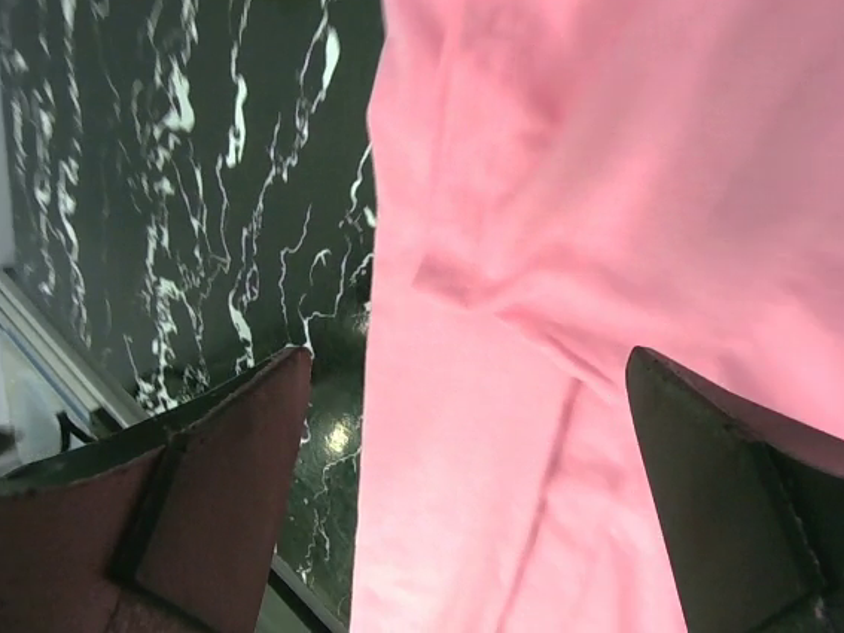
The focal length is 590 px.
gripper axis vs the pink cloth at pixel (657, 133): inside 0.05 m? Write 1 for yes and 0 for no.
0
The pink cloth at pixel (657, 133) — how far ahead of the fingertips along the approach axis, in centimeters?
8.4 cm in the pointing direction.
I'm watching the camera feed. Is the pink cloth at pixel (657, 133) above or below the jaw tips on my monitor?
The pink cloth at pixel (657, 133) appears above the jaw tips in the photo.
